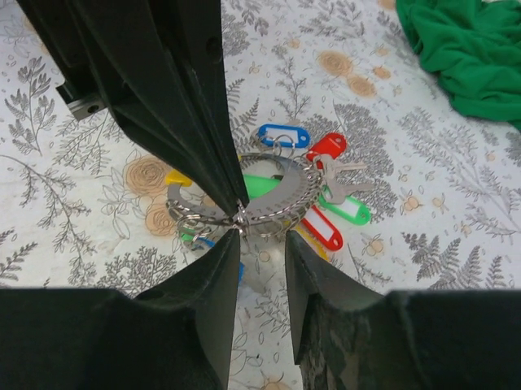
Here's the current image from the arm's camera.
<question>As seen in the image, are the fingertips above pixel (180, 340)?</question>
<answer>yes</answer>
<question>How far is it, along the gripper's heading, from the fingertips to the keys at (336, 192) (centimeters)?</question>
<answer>9.8</answer>
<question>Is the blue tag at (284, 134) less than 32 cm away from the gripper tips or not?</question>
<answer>yes</answer>
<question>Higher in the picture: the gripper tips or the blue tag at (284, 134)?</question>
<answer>the blue tag at (284, 134)</answer>
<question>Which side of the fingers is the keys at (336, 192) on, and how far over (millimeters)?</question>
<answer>63 to the right</answer>
